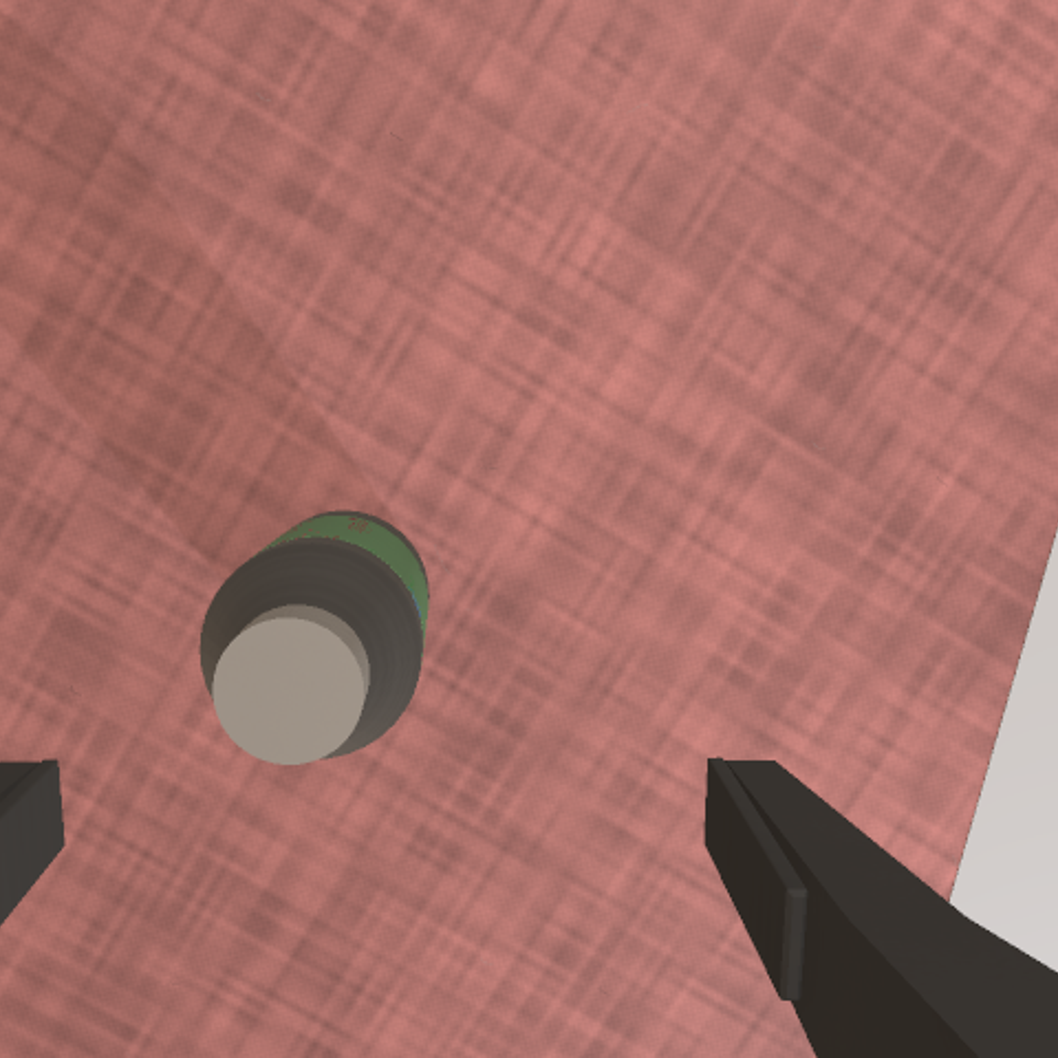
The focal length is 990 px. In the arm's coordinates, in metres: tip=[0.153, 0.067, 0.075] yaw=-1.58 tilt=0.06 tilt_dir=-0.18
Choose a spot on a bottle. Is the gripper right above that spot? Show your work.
Bottle: at (318, 640)
Where the gripper would land: (414, 626)
Error right in the picture ≈ -0.017 m
Error up in the picture ≈ 0.005 m
Picture right, in the arm's axes = (cos(yaw), sin(yaw)) = (cos(-1.58), sin(-1.58)) = (-0.009, -1.000)
Picture up, in the arm's axes = (-sin(yaw), cos(yaw)) = (1.000, -0.009)
Move = error right × picture right + error up × picture up = -0.017 × (-0.009, -1.000) + 0.005 × (1.000, -0.009) = (0.005, 0.017) m
Target = tip + move = (0.153, 0.067) + (0.005, 0.017) = (0.158, 0.084) m
Length of the move = √(0.005² + 0.017²) = 0.018 m
Lined up (within 0.02 m)? 0.018 < 0.02, so yes
